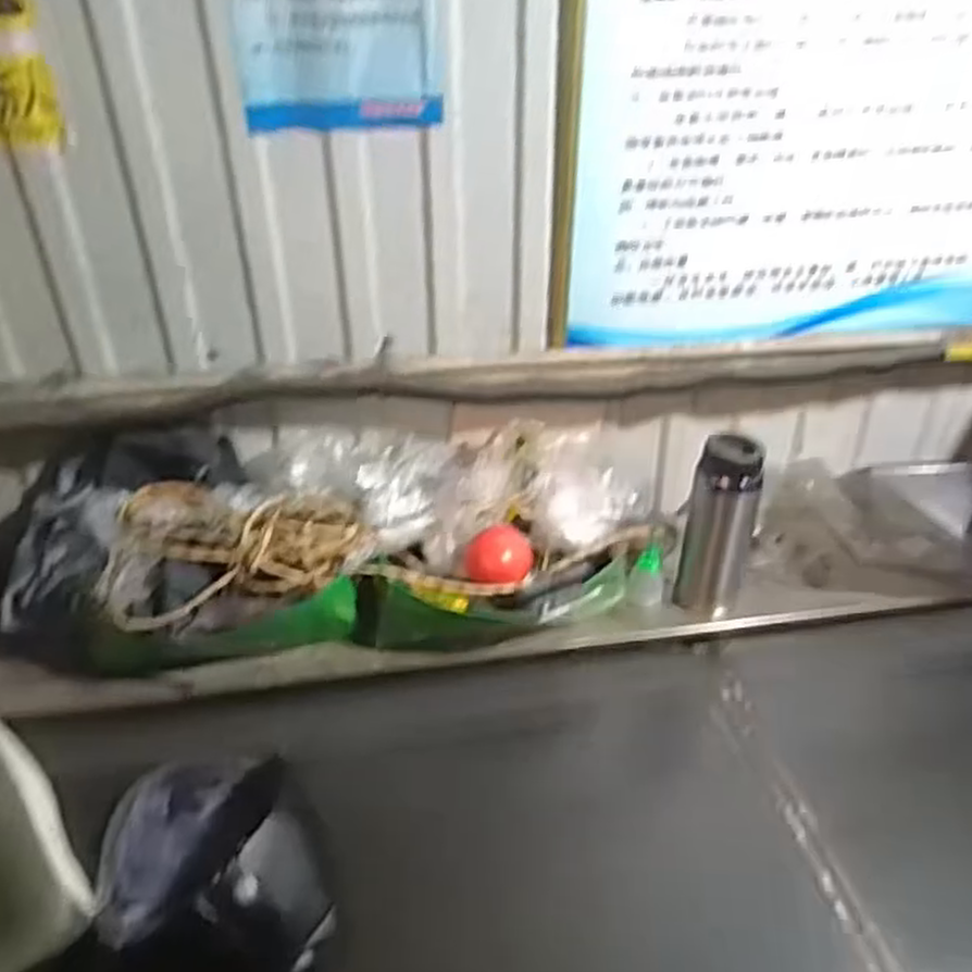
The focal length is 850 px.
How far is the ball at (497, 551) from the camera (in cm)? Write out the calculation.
Edge pixels: (462, 555), (533, 555)
True size ≈ 8.7 cm
Size in pixels = 533 − 462 = 71 px
Depth = focal length × true size / size in pixels = 850 × 8.7 / 71 = 104.2 cm
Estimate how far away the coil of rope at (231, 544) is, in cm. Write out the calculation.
Edge pixels: (110, 551), (359, 549)
True size ≈ 29.6 cm
Size in pixels = √((359 − 110)² + (551 − 549)²) = 249 px
Depth = focal length × true size / size in pixels = 850 × 29.6 / 249 = 101.0 cm
